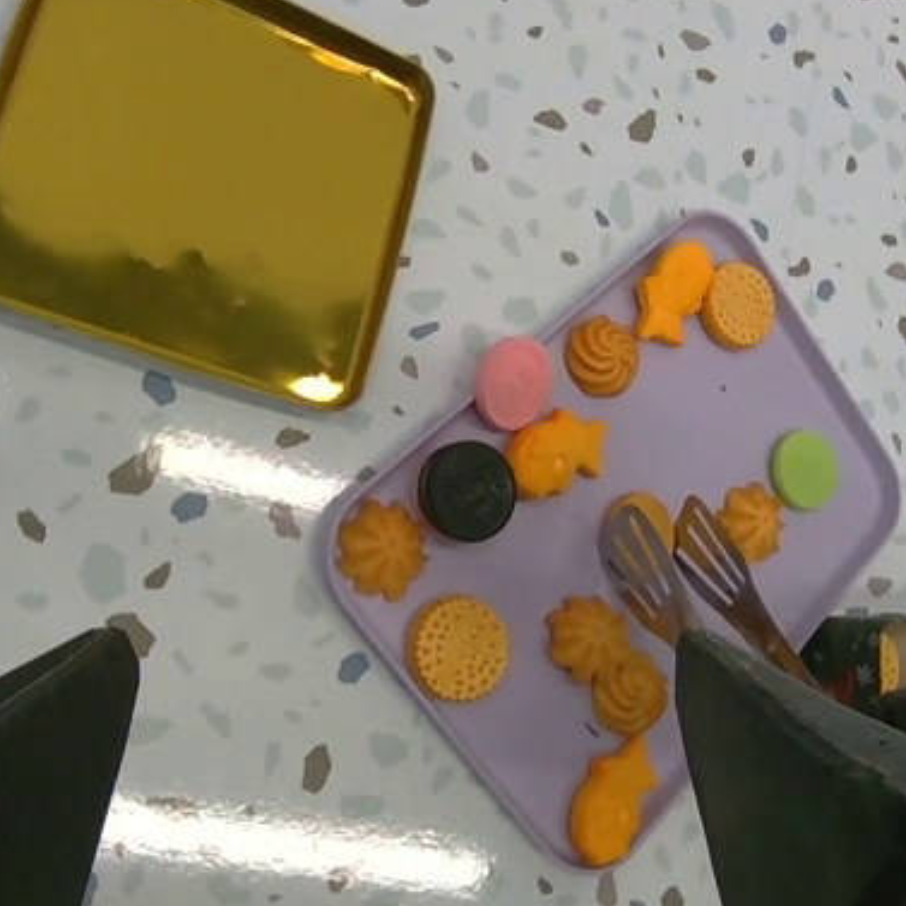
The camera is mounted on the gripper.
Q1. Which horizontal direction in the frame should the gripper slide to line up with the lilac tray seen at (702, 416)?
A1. right

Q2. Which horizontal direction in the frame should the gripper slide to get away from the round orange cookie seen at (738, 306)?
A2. left

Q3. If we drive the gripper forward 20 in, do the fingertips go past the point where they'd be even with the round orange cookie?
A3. yep

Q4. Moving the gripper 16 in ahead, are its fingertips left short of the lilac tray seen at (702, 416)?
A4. nope

